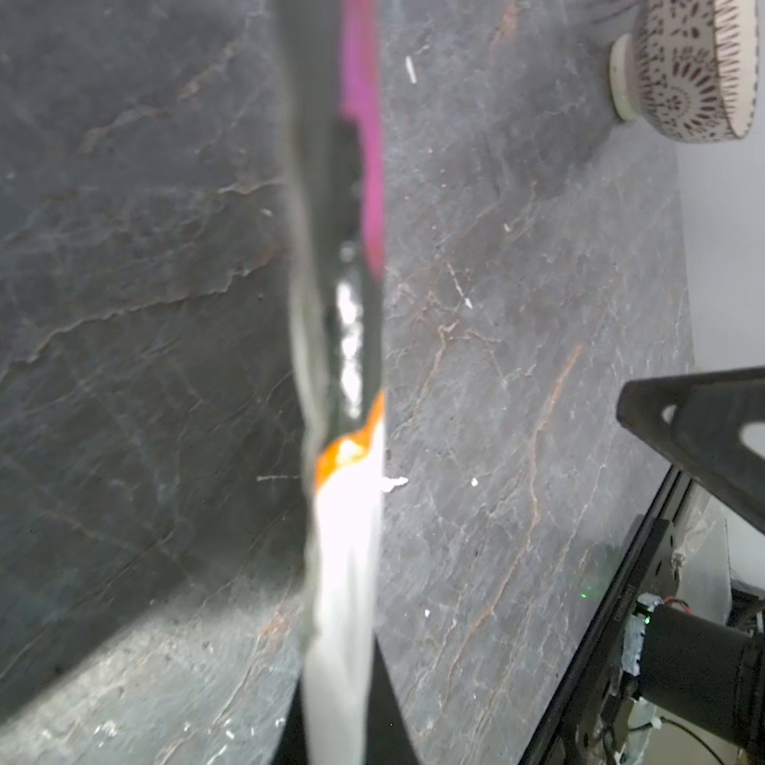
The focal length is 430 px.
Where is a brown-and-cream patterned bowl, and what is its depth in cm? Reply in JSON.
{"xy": [685, 65], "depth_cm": 23.3}
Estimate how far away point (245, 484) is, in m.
0.13
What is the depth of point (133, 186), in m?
0.11
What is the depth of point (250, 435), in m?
0.13
